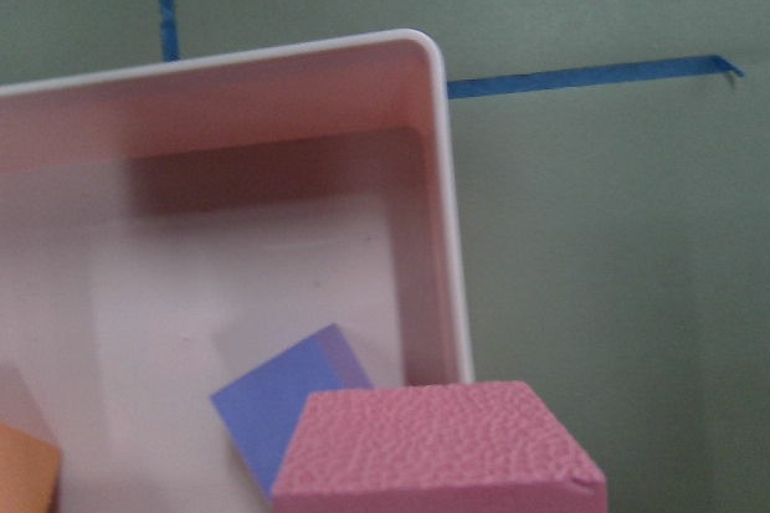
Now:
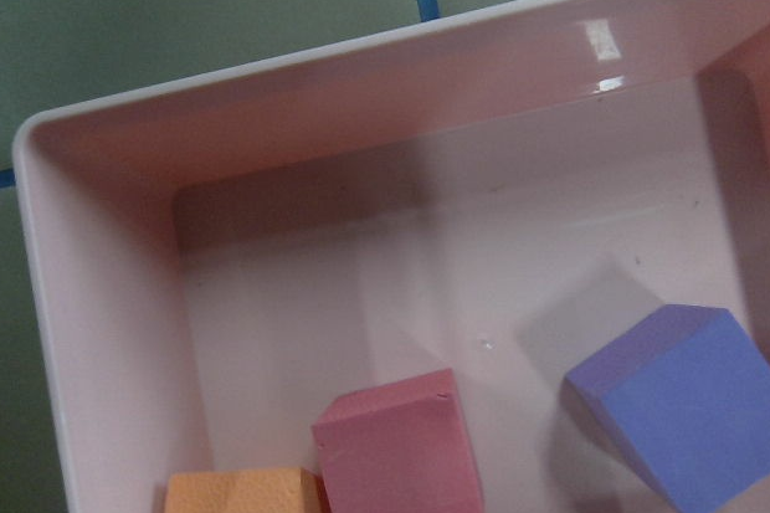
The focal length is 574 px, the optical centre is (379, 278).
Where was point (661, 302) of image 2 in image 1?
[332, 320]
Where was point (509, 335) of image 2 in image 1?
[206, 336]
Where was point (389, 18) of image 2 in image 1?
[136, 47]
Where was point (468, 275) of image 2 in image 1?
[178, 280]
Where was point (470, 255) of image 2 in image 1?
[181, 263]
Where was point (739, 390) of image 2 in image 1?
hidden
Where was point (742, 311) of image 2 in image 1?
[396, 335]
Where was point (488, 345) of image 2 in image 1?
[189, 342]
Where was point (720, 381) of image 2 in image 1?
[301, 393]
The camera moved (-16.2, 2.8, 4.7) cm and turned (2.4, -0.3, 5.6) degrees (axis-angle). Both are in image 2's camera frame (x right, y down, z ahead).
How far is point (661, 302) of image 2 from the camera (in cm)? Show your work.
Match in image 1: (332, 320)
Lens distortion: small
Without the rotation = (332, 320) rotated by (-2.4, 0.3, -5.6) degrees = (340, 348)
Disparity in x = 340 - 661 = -321 px
Pixels from centre = 340 - 379 = -39 px
Depth = (focal length * move right - pixels from centre * move ahead) / disparity = (574 * (-16.2) - (-39) * 4.7) / (-321) = (-9298.8 - (-183.3)) / (-321) = -9115.5 / (-321) = 28.4 cm
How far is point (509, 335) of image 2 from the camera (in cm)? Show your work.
Match in image 1: (206, 336)
Lens distortion: small
Without the rotation = (206, 336) rotated by (-2.4, 0.3, -5.6) degrees = (216, 377)
Disparity in x = 216 - 509 = -293 px
Pixels from centre = 216 - 379 = -163 px
Depth = (focal length * move right - pixels from centre * move ahead) / disparity = (574 * (-16.2) - (-163) * 4.7) / (-293) = (-9298.8 - (-766.1)) / (-293) = -8532.7 / (-293) = 29.1 cm
